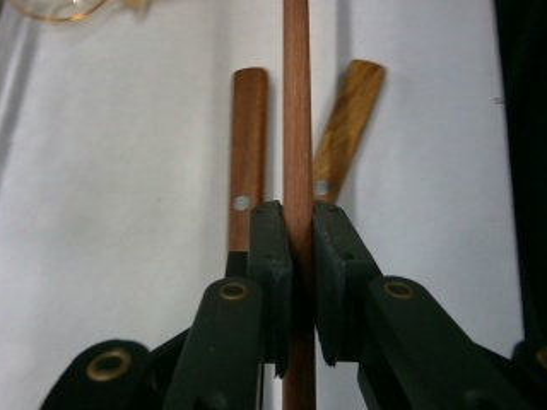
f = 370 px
Prompt: Need to know the nearer one: the surface at (141, 316) or the surface at (241, 340).
Response: The surface at (241, 340)

Prompt: How far are the surface at (141, 316) and the surface at (241, 340) from each other?
Response: 10.3 cm

Prompt: Tell me how far into the scene the surface at (88, 187) sits, measured from the camera.
Response: 16.1 cm

Prompt: Range to the surface at (89, 23)?
Response: 18.4 cm

Prompt: Q: distance between the surface at (166, 146) and the surface at (88, 187)?
Response: 3.9 cm

